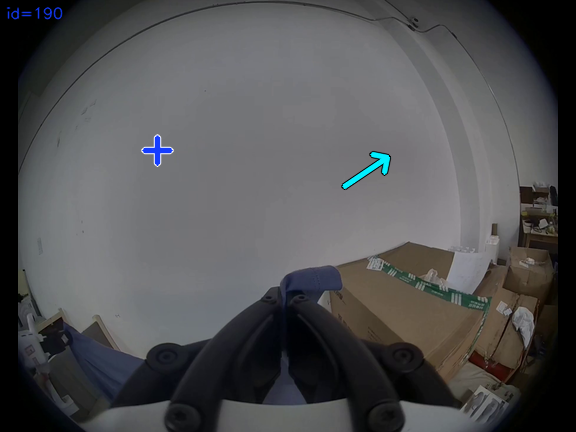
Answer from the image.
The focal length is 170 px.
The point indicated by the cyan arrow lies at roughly 75.9 centimetres from the camera.
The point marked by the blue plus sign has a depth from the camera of 56.8 centimetres.
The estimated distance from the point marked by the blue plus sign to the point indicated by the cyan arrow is 113.2 centimetres.
